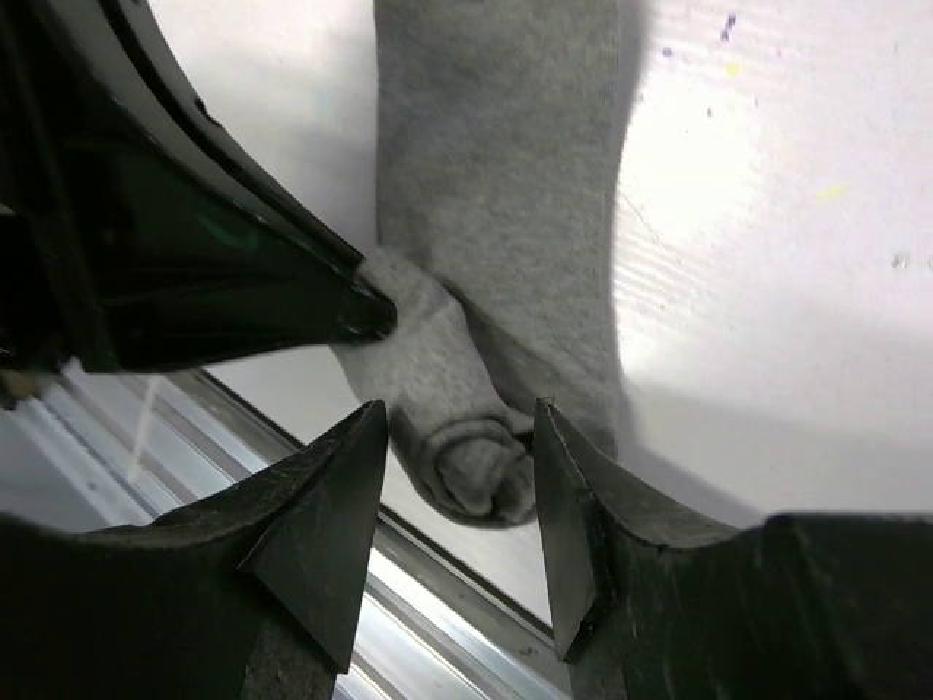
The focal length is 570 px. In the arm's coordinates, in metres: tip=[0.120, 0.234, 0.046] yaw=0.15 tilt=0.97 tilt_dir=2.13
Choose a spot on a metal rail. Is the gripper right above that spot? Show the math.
Metal rail: pixel (424, 585)
Where the gripper would land: (470, 415)
Error right in the image ≈ -0.037 m
Error up in the image ≈ -0.066 m
Image right, in the arm's axes = (cos(yaw), sin(yaw)) = (cos(0.15), sin(0.15)) = (0.989, 0.149)
Image up, in the arm's axes = (-sin(yaw), cos(yaw)) = (-0.149, 0.989)
Move = error right × image right + error up × image up = -0.037 × (0.989, 0.149) + (-0.066) × (-0.149, 0.989) = (-0.027, -0.071) m
Goal = tip + move = (0.120, 0.234) + (-0.027, -0.071) = (0.093, 0.163) m
Length of the move = √((-0.027)² + (-0.071)²) = 0.076 m
Lined up (within 0.02 m)? 0.076 ≥ 0.02, so no
